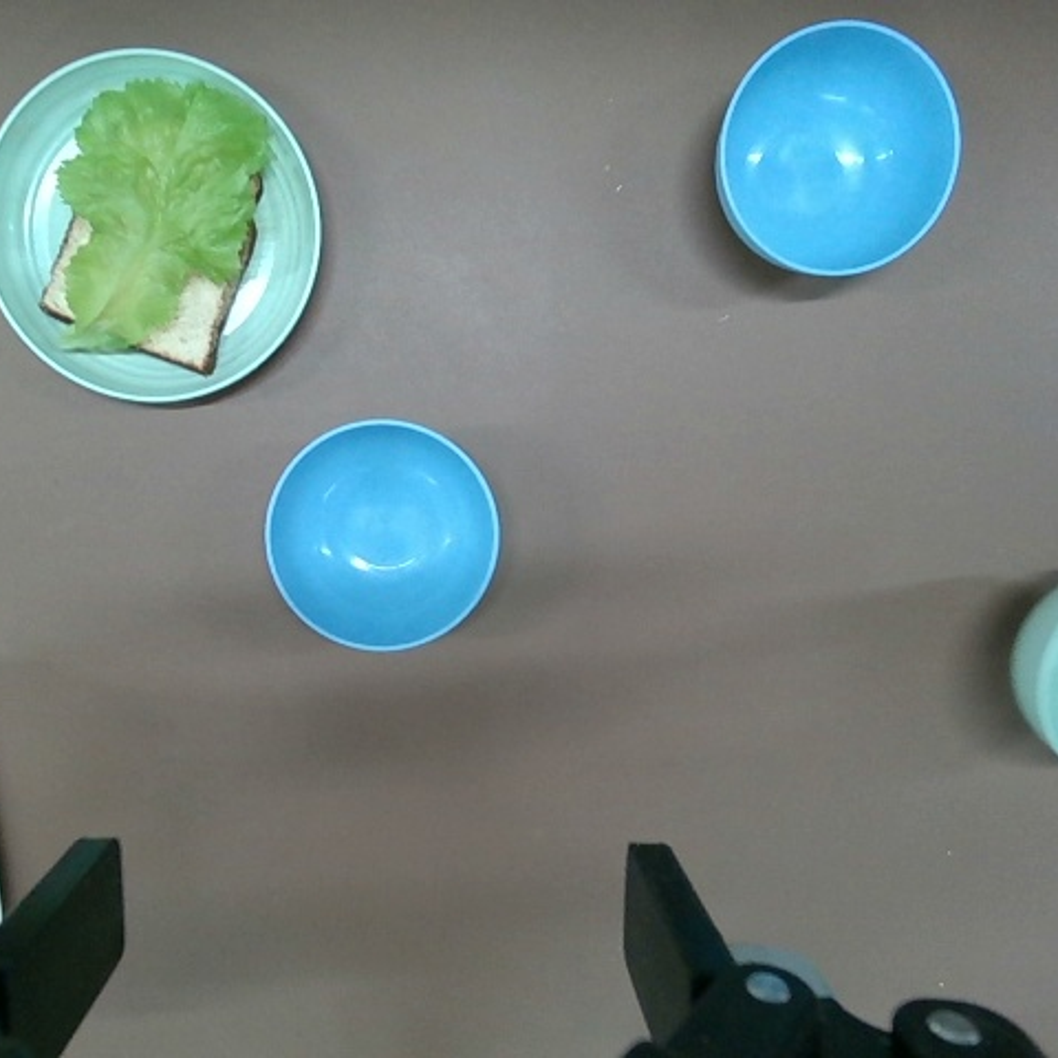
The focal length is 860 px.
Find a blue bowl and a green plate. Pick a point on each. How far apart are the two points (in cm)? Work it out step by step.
Blue bowl: pixel (838, 133), depth ≈ 50.6 cm
Green plate: pixel (20, 214), depth ≈ 50.1 cm
Gap across the image ≈ 48.8 cm
Depth gap = 50.6 − 50.1 = 0.5 cm
Straight-line distance = √(gap across the image² + depth gap²) = √(48.8² + 0.5²) = 48.8 cm
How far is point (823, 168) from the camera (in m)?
0.511
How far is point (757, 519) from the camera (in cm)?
54.6
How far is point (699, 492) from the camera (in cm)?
54.4
